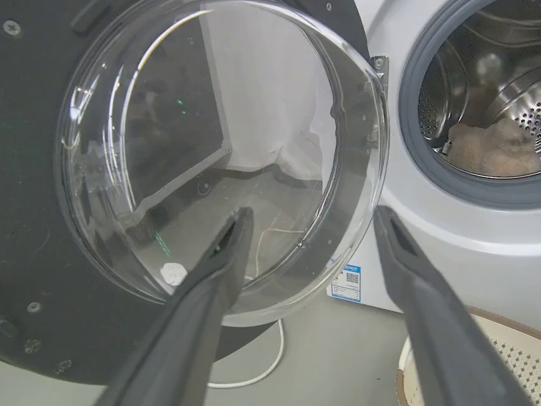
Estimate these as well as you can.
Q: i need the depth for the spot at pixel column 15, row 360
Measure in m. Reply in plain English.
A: The depth of the spot at pixel column 15, row 360 is 0.22 m.
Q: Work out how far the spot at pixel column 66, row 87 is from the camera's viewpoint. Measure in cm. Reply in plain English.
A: The camera is separated from the spot at pixel column 66, row 87 by 20 cm.
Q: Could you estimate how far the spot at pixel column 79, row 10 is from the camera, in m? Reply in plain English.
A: The range from the camera to the spot at pixel column 79, row 10 is 0.19 m.
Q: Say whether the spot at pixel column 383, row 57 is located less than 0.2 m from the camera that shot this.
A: nope
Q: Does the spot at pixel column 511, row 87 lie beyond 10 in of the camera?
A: yep
